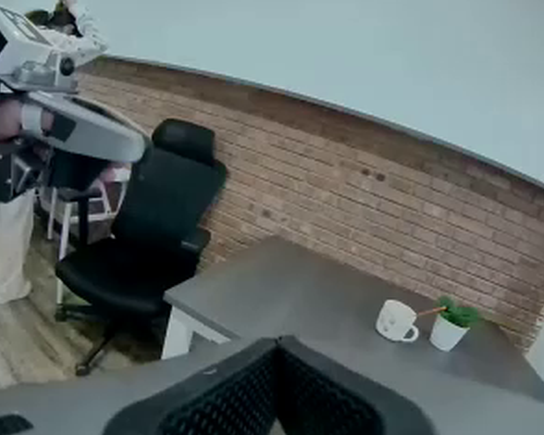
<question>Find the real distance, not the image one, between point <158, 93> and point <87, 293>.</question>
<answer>4 feet</answer>
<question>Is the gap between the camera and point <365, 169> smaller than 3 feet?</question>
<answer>no</answer>
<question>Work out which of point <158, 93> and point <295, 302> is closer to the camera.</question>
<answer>point <295, 302></answer>
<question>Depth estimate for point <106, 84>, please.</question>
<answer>5 feet</answer>
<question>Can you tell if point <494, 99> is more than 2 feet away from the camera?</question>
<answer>yes</answer>
